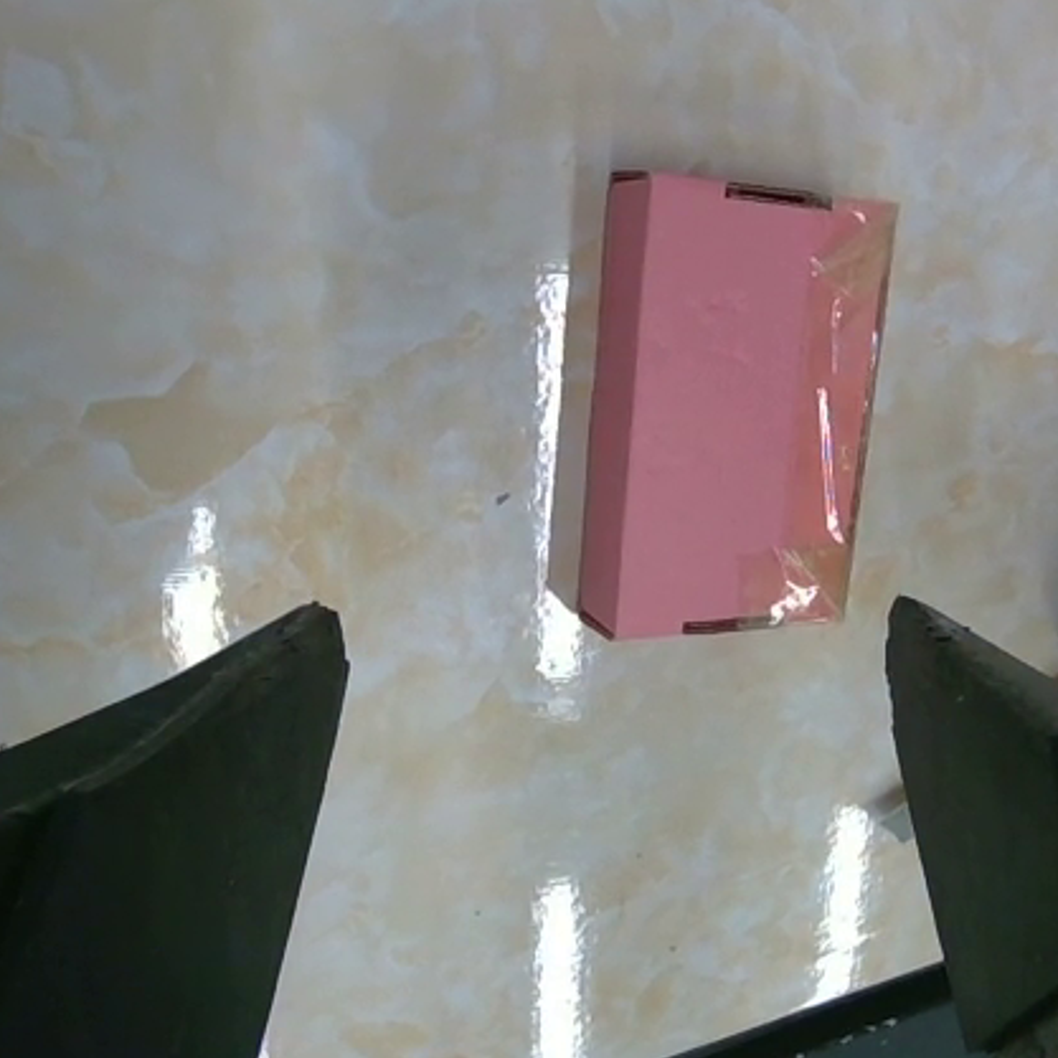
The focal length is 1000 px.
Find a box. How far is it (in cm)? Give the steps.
Location: (739, 320)
Endpoints: (700, 633), (754, 187)
Size in pixels = √((754 - 700)² + (633 - 187)²) = 449 px
Actual size ≈ 12.6 cm
Distance from the camera = focal length · actual size / size in pixels = 1000 · 12.6 / 449 = 28.1 cm
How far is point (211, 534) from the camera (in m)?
0.25
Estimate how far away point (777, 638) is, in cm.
33.9
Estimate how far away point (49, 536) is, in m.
0.24
